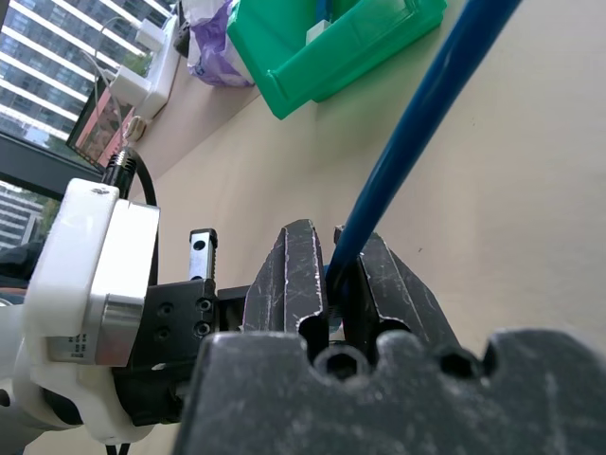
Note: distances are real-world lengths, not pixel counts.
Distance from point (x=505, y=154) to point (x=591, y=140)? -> 0.029 meters
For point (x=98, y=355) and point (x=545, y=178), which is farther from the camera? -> point (x=545, y=178)
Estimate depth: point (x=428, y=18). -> 0.204 meters
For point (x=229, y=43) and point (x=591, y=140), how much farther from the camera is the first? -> 0.202 meters
